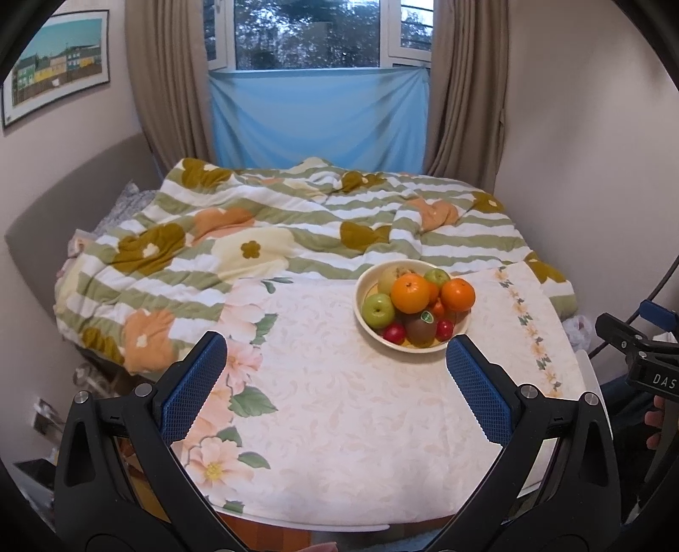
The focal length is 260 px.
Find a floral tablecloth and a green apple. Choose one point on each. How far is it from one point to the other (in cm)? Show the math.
Floral tablecloth: pixel (340, 404), depth ≈ 31.3 cm
Green apple: pixel (378, 309), depth ≈ 37.6 cm
Difference in the image plane ≈ 13.3 cm
Depth difference = 37.6 - 31.3 = 6.3 cm
Straight-line distance = √(difference in the image plane² + depth difference²) = √(13.3² + 6.3²) = 14.7 cm
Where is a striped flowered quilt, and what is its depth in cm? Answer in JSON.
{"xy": [255, 238], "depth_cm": 83.3}
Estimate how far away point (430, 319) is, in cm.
36.4
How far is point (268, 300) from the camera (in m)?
0.456
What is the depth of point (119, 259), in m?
0.698
